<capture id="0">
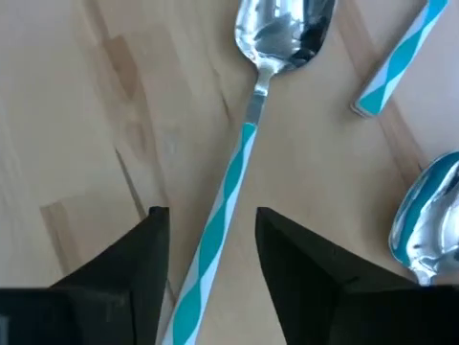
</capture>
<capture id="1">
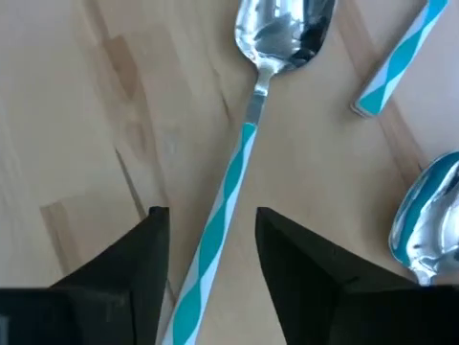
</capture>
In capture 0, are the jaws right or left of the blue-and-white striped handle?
Left
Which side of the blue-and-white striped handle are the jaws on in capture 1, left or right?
Left
